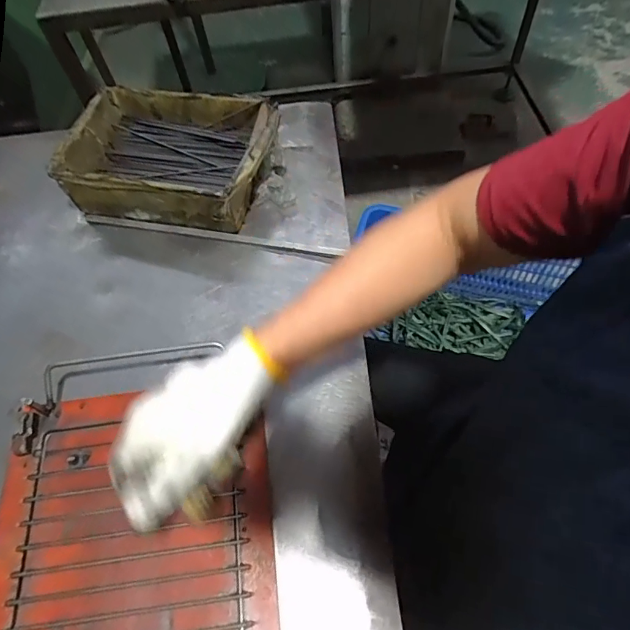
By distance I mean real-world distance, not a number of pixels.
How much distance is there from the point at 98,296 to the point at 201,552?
0.319 m

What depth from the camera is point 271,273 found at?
0.552 m

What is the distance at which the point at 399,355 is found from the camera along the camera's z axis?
2.123 ft

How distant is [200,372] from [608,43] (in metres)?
2.040

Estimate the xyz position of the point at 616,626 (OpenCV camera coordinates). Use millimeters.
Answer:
(132, 136, 202)

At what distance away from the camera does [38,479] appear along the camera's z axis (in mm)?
426

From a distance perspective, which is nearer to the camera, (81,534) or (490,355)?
(81,534)

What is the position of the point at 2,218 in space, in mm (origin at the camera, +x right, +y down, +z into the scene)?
(-421, -131, 623)

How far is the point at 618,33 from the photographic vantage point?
1.719 metres

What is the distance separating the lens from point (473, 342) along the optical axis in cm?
117.9

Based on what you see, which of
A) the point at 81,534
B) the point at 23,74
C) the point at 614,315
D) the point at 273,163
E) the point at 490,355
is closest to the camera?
the point at 614,315

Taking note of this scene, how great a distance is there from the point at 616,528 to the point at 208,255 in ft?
1.568

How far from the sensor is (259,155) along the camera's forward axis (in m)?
0.543

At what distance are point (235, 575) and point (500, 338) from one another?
3.203 feet

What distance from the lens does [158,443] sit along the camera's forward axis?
314 mm

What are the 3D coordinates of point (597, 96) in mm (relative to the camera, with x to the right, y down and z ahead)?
(999, -772, 1633)

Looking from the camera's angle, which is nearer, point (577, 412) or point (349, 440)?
point (577, 412)

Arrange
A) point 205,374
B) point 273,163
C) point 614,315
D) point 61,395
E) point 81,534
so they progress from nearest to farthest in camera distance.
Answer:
1. point 614,315
2. point 205,374
3. point 81,534
4. point 61,395
5. point 273,163

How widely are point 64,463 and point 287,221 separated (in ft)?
1.187

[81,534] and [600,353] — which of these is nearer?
[600,353]

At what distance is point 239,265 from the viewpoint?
0.558 m

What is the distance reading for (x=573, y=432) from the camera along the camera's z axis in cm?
25.3

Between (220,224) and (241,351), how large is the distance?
282 mm
